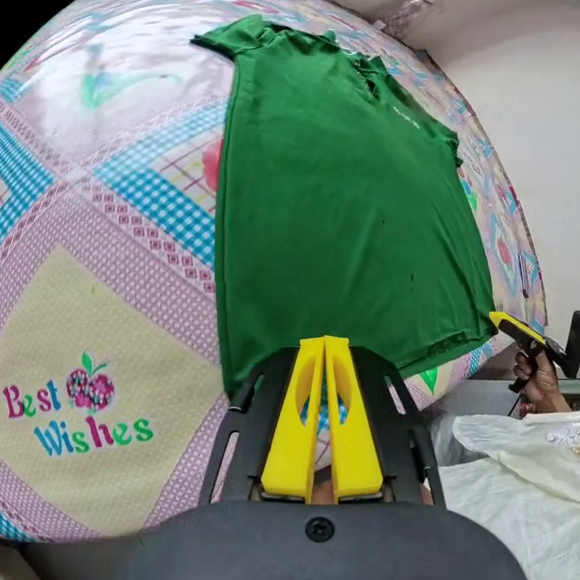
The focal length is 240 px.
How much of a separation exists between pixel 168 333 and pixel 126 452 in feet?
0.426

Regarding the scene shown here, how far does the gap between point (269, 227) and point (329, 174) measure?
0.154 metres

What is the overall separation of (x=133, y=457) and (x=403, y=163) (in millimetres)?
700

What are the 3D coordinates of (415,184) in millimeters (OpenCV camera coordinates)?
(276, -260, 491)

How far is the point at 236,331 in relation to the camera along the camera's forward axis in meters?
0.255

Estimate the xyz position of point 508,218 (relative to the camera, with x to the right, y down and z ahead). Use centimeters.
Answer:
(122.0, -50.3, 101.0)

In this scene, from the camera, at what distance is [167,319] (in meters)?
0.230

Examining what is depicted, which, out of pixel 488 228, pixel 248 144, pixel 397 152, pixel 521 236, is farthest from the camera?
pixel 521 236

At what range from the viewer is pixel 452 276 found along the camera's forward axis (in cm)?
47.8

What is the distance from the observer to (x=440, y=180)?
0.578 m

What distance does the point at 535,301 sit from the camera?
999 millimetres

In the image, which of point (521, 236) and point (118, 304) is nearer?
point (118, 304)

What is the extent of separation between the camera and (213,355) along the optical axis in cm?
24.2

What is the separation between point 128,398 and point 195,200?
22.2 centimetres

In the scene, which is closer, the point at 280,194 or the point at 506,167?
the point at 280,194

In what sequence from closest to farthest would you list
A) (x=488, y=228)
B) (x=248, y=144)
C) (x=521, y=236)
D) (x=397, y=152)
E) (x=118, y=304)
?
(x=118, y=304) → (x=248, y=144) → (x=397, y=152) → (x=488, y=228) → (x=521, y=236)

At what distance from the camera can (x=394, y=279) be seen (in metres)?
0.383

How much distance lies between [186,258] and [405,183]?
1.511 ft

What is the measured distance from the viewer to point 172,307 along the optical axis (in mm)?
236

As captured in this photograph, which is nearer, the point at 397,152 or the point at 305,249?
the point at 305,249

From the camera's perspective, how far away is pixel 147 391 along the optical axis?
20.4cm

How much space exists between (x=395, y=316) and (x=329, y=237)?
0.168 metres

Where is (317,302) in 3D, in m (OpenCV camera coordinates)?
(0.035, 0.016, 0.309)
